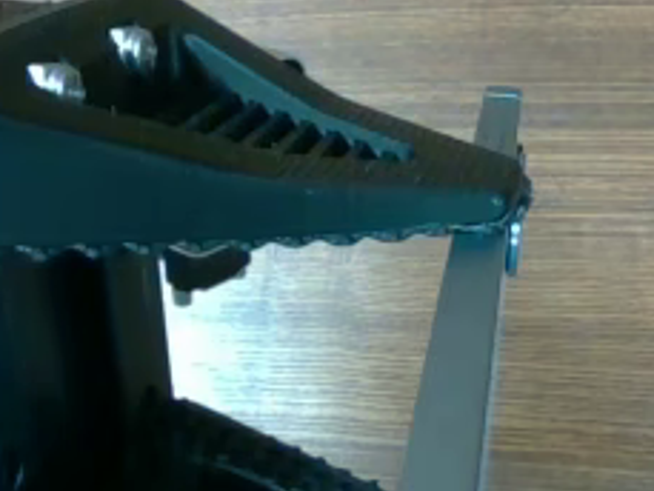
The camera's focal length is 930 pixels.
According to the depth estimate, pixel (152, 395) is 8.1 inches from the camera.
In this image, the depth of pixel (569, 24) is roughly 17.8 inches.
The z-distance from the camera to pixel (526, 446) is 15.5 inches.
